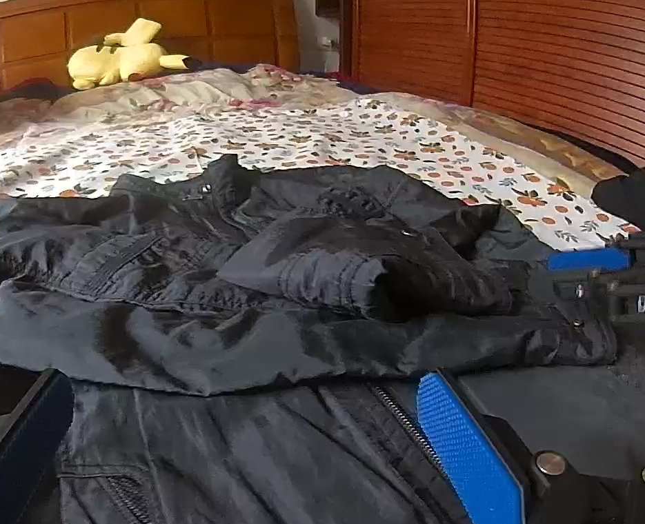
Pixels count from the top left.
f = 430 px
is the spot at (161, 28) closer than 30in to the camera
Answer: no
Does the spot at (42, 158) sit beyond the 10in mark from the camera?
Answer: yes
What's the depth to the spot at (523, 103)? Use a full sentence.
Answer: The z-distance from the camera to the spot at (523, 103) is 39.0in.
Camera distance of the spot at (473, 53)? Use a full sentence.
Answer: From where the picture was taken, the spot at (473, 53) is about 43.1in away.
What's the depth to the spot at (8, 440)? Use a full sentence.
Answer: The scene depth at the spot at (8, 440) is 2.5in.
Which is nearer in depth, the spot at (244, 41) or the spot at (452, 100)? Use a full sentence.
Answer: Between the spot at (244, 41) and the spot at (452, 100), the one closer to the camera is the spot at (452, 100).
